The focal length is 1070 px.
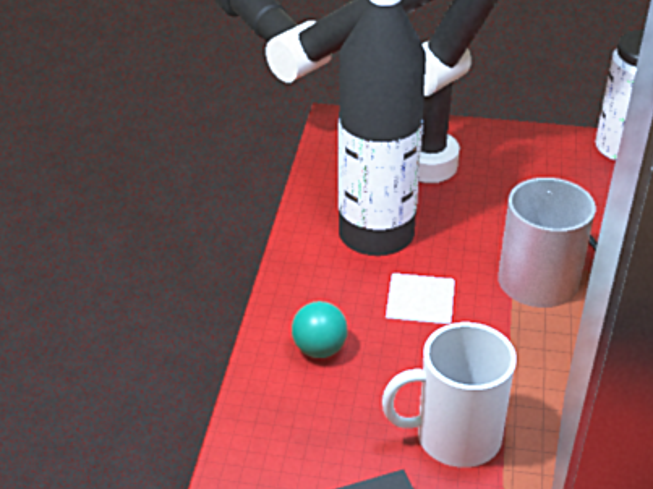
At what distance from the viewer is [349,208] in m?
1.172

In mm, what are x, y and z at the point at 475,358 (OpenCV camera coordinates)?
(138, 106, 989)

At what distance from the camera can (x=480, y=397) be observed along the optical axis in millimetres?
915

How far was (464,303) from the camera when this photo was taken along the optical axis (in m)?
1.141

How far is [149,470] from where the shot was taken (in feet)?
6.980

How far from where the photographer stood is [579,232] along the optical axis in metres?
1.075

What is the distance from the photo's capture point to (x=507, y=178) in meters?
1.306

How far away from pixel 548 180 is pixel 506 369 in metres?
0.258

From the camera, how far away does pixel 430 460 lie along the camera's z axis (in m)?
0.982

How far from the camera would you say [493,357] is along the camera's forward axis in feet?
3.196

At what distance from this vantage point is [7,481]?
2.106 m

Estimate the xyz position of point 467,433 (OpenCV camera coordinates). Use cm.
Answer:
(12.5, 16.7, 94.5)

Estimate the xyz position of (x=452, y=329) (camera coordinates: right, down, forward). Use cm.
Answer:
(11.4, 7.7, 96.5)
